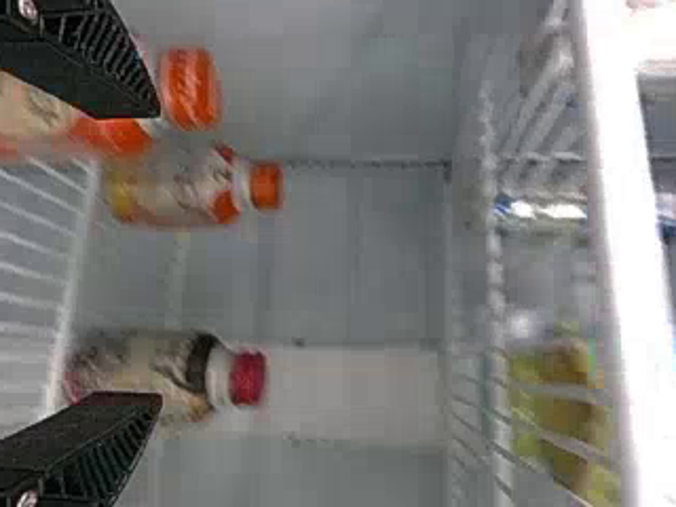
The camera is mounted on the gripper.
What's the camera depth reading for the surface at (328, 43)? roughly 30.9 centimetres
What's the camera depth reading for the surface at (203, 366)? roughly 29.5 centimetres
What's the camera depth reading for the surface at (651, 284)? roughly 11.3 centimetres
